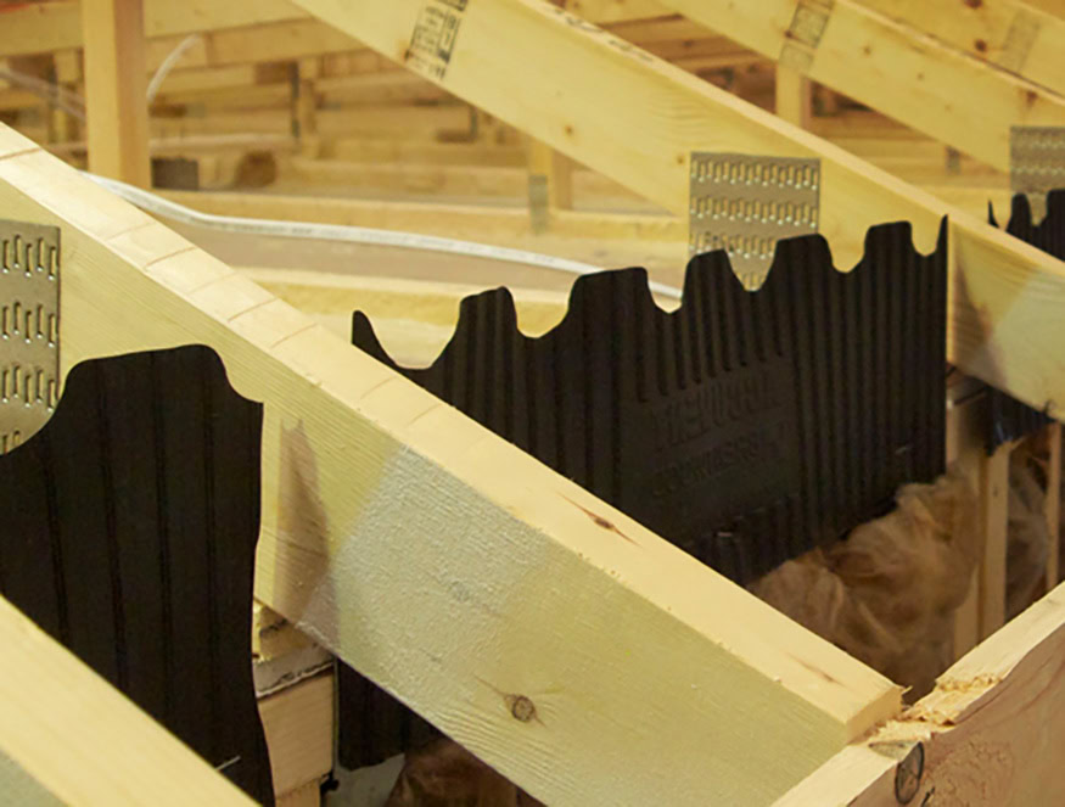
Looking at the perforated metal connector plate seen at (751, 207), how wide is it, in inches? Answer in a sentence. The physical width of the perforated metal connector plate seen at (751, 207) comes out to 3.8 in.
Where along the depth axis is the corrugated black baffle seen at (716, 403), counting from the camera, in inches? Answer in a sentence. In camera coordinates, the corrugated black baffle seen at (716, 403) has a depth of 59.4 in.
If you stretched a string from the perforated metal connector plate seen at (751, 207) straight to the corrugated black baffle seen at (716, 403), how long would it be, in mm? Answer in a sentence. The straight-line distance between the perforated metal connector plate seen at (751, 207) and the corrugated black baffle seen at (716, 403) is 267 mm.
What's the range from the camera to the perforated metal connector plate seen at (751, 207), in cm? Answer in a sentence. In camera coordinates, the perforated metal connector plate seen at (751, 207) has a depth of 171.9 cm.
